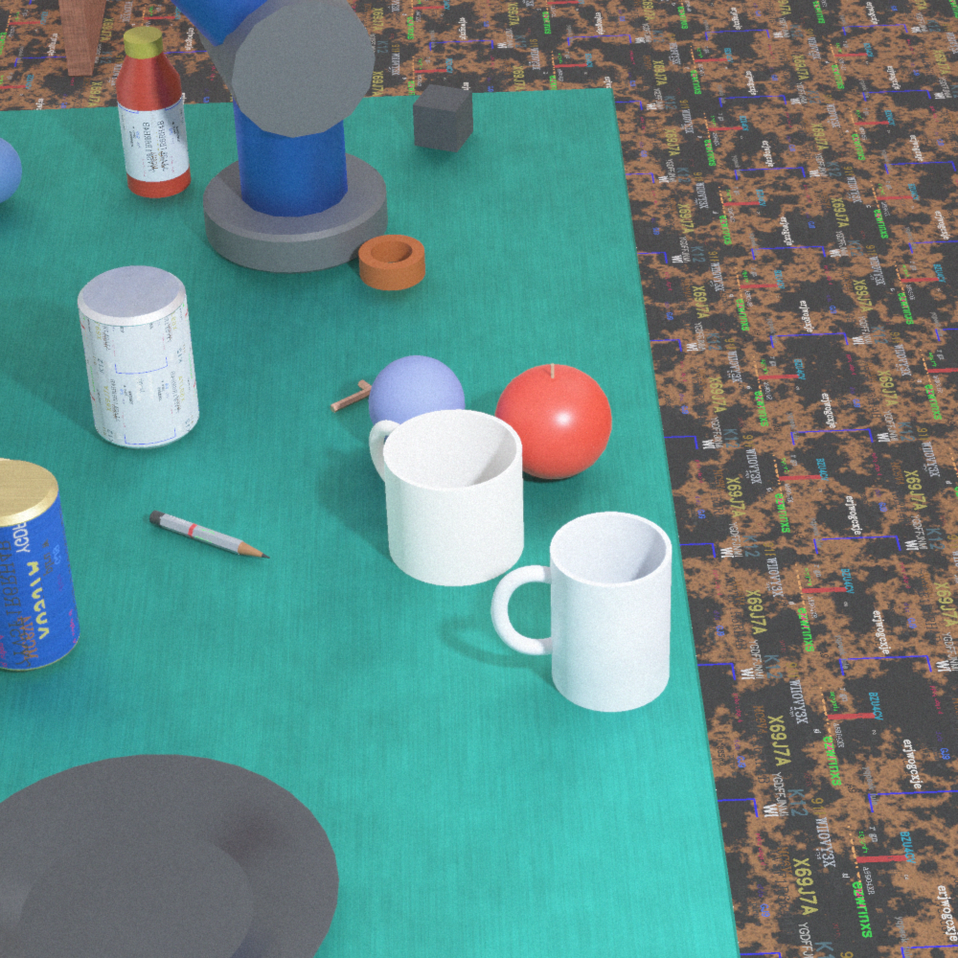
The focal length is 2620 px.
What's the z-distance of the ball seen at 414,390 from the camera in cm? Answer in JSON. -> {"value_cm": 178}
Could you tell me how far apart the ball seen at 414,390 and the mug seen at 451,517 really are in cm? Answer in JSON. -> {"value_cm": 14}
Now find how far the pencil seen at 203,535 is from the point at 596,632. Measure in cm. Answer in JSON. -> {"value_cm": 31}
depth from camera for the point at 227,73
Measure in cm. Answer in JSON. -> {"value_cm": 192}
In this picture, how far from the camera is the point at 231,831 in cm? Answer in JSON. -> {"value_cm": 152}
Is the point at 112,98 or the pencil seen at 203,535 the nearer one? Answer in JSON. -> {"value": "pencil seen at 203,535"}
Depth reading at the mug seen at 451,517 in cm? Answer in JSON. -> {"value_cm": 167}
